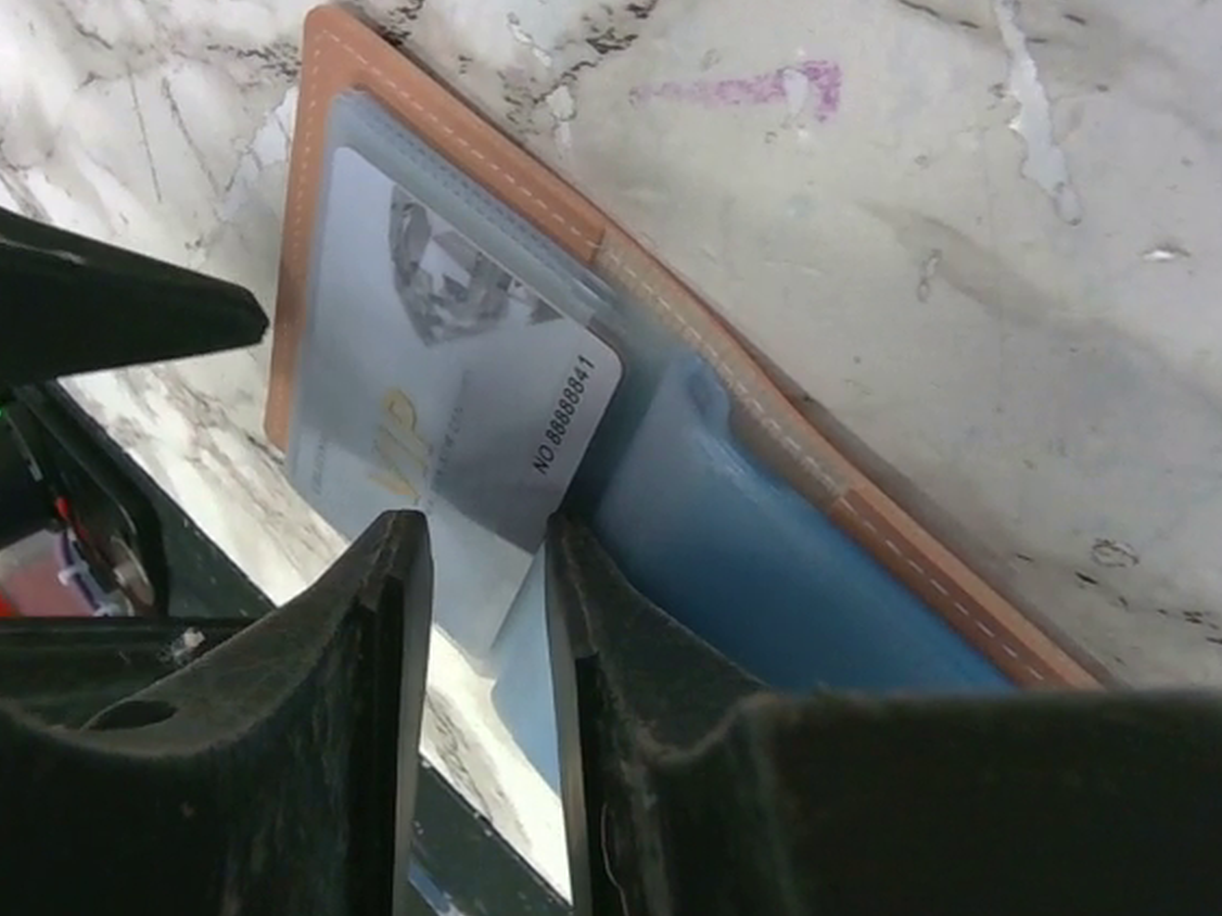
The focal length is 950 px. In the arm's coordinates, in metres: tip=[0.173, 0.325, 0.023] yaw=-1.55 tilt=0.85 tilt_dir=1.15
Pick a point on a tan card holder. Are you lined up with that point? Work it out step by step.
Tan card holder: at (350, 61)
Going straight down, the gripper lands at: (510, 519)
Offset right in the image ≈ -0.035 m
Offset up in the image ≈ 0.066 m
Image right, in the arm's axes = (cos(yaw), sin(yaw)) = (cos(-1.55), sin(-1.55)) = (0.021, -1.000)
Image up, in the arm's axes = (-sin(yaw), cos(yaw)) = (1.000, 0.021)
Move = offset right × image right + offset up × image up = -0.035 × (0.021, -1.000) + 0.066 × (1.000, 0.021) = (0.065, 0.036) m
New position = tip + move = (0.173, 0.325) + (0.065, 0.036) = (0.238, 0.361) m
Length of the move = √(0.065² + 0.036²) = 0.074 m
Lined up (within 0.02 m)? 0.074 ≥ 0.02, so no
